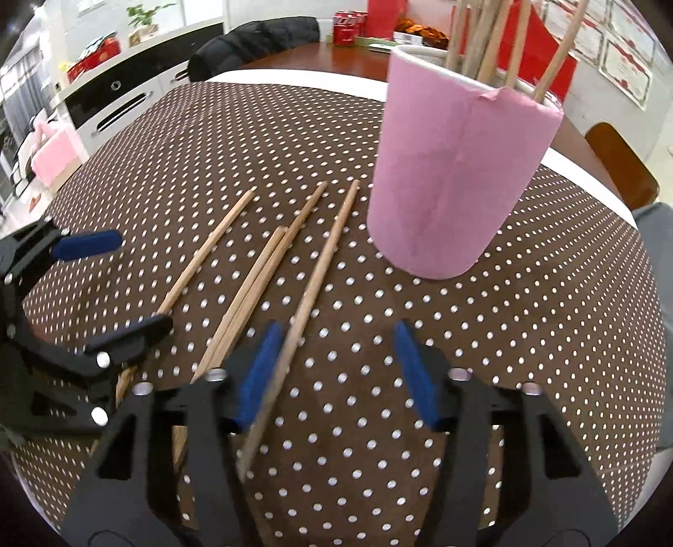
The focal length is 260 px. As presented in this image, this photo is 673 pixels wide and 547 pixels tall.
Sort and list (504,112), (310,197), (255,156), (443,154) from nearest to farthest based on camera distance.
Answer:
(504,112) → (443,154) → (310,197) → (255,156)

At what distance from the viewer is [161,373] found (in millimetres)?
106

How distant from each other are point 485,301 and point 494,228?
45mm

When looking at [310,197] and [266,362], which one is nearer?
[266,362]

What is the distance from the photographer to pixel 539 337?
11.9 cm

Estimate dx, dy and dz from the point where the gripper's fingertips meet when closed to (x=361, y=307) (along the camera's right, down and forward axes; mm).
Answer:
(11, -12, 3)

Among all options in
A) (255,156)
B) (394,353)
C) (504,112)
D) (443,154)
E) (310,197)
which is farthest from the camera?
(255,156)

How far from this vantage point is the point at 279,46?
0.552 m

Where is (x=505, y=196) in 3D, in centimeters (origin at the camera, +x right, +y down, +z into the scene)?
(7.3, -2.8, 9.4)

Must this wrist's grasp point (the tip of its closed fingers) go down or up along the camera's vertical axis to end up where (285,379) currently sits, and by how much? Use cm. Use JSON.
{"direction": "down", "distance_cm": 1.9}

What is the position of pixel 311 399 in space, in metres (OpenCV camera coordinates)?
(-0.012, 0.064, 0.106)

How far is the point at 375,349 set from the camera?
120 millimetres

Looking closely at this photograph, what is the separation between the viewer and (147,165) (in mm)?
206

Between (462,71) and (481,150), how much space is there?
6.4 centimetres

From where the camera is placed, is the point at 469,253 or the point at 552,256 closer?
the point at 469,253

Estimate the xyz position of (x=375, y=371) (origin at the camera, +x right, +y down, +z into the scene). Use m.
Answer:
(0.018, 0.053, 0.114)

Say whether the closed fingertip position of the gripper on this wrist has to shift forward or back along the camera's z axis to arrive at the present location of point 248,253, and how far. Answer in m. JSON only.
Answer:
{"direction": "forward", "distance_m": 0.021}

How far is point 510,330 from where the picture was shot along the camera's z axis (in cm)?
12.4

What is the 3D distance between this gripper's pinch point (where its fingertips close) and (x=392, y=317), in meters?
0.028

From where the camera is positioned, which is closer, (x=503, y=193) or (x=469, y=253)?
(x=503, y=193)

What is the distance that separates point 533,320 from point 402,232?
104mm

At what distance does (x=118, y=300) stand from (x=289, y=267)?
0.124m

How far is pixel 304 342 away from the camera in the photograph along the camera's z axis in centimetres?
12.1

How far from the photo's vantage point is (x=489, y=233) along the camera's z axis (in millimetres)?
117

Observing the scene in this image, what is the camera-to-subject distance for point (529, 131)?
0.212ft

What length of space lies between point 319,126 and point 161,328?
0.222 metres
